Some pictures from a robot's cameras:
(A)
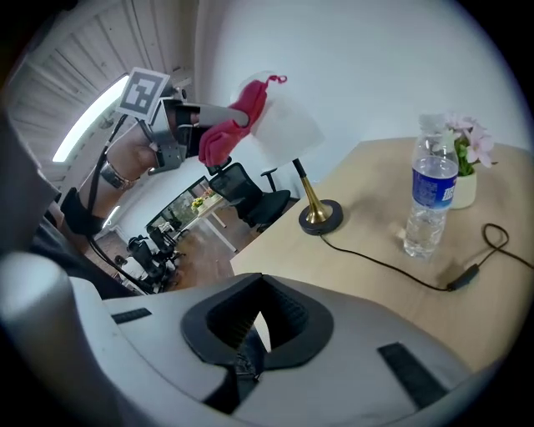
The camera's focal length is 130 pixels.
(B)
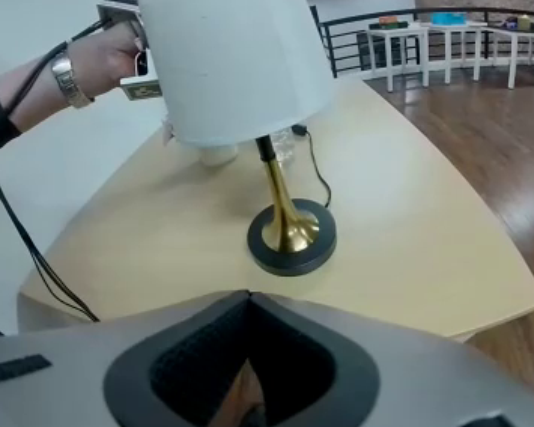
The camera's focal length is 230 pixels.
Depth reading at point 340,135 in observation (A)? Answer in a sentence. From the look of it, point 340,135 in observation (A) is 72.5cm from the camera.
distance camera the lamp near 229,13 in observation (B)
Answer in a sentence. The camera is separated from the lamp near 229,13 in observation (B) by 10.6cm.
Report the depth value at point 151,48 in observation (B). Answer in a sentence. The depth of point 151,48 in observation (B) is 13.4cm.
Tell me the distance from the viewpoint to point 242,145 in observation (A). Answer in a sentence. From where the picture was taken, point 242,145 in observation (A) is about 199.3cm away.
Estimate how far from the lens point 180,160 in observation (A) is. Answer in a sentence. Relative to the camera, point 180,160 in observation (A) sits at a depth of 17.1cm.
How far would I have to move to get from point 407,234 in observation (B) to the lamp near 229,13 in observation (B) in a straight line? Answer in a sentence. The actual distance between point 407,234 in observation (B) and the lamp near 229,13 in observation (B) is close to 33.1cm.
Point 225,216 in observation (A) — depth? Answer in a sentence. The depth of point 225,216 in observation (A) is 316.5cm.
